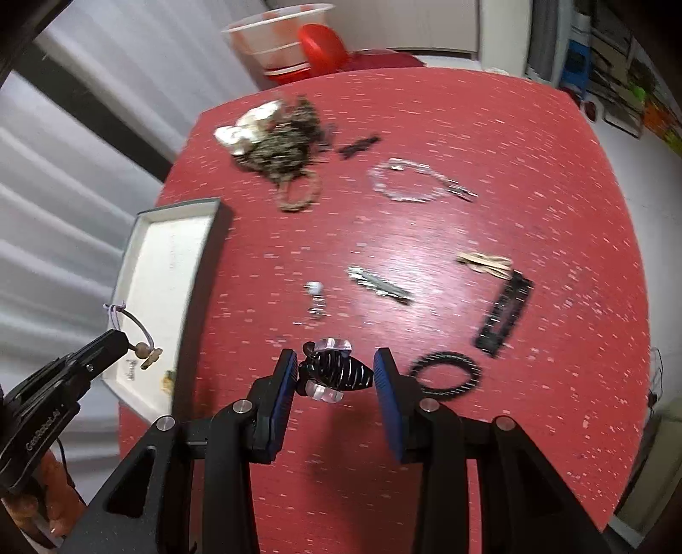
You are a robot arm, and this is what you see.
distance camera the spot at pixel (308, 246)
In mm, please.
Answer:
Around 262 mm.
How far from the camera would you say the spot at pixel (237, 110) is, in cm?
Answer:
Approximately 39.4 cm.
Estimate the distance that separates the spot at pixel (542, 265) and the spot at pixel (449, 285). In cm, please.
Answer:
Estimated: 10.2 cm.
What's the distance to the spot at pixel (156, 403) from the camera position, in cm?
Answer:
That's 27.1 cm.
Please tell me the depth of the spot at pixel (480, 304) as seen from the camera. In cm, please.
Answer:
That's 20.1 cm.
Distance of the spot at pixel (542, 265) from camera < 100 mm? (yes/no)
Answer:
No
